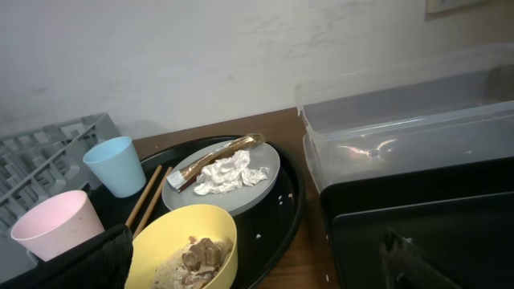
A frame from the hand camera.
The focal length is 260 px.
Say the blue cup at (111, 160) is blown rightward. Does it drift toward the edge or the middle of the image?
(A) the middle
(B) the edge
(A) the middle
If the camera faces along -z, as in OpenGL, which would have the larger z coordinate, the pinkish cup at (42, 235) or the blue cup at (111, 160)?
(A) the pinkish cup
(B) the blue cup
(A) the pinkish cup
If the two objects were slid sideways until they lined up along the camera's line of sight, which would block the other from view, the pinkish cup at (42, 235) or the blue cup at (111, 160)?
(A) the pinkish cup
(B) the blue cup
(A) the pinkish cup
